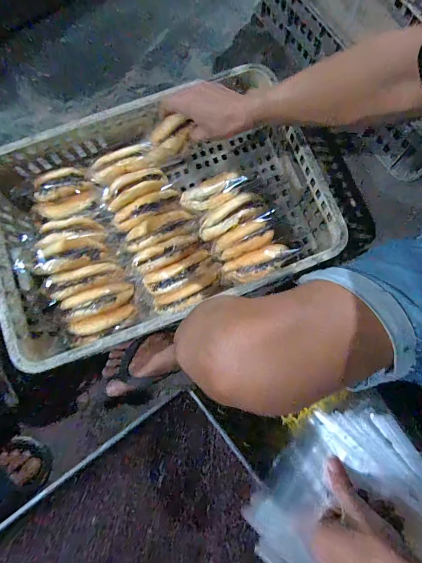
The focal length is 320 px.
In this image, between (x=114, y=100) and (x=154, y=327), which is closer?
(x=154, y=327)

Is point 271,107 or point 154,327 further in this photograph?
point 154,327

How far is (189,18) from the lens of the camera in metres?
0.656

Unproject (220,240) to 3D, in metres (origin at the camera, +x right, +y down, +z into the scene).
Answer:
(0.020, -0.081, 0.629)

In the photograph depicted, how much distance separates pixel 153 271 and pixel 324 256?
1.040 ft

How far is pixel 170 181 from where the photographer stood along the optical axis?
0.706 metres

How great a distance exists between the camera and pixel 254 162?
719 mm

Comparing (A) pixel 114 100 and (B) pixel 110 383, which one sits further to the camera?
(A) pixel 114 100

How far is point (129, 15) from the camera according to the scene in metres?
0.646

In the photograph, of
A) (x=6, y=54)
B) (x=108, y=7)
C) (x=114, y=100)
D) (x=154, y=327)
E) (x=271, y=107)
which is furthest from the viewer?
(x=114, y=100)

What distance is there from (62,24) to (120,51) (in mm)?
113

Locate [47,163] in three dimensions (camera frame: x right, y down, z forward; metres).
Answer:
(-0.328, -0.241, 0.676)

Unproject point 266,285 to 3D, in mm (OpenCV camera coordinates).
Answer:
(97, 6, 534)

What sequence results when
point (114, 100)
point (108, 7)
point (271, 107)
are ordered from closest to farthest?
point (271, 107) → point (108, 7) → point (114, 100)

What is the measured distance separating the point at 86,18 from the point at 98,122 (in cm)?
22.7

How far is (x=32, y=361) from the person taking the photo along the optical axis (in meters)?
0.552

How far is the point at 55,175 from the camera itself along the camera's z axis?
0.675m

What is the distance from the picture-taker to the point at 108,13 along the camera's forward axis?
0.639 m

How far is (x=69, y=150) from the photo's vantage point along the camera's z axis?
66.6cm

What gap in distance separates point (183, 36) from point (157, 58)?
0.080 m

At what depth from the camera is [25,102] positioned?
787mm

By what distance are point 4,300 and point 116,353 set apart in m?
0.208

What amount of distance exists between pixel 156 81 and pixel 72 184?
0.332m
